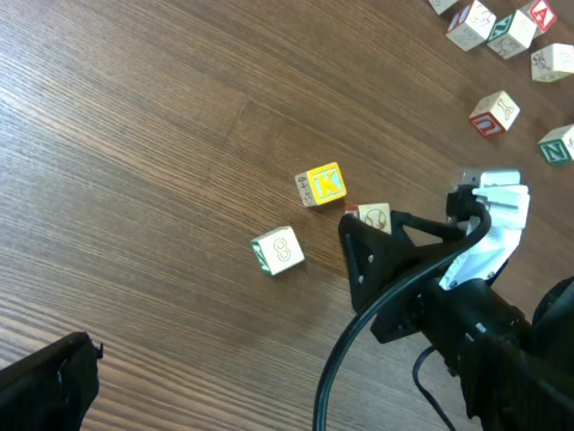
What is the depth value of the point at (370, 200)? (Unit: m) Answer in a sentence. In this image, the depth of the point at (370, 200) is roughly 0.37 meters.
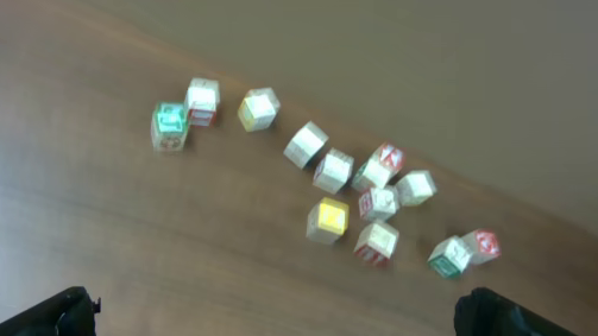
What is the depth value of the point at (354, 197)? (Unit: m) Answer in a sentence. In this image, the depth of the point at (354, 197) is roughly 0.46 meters.
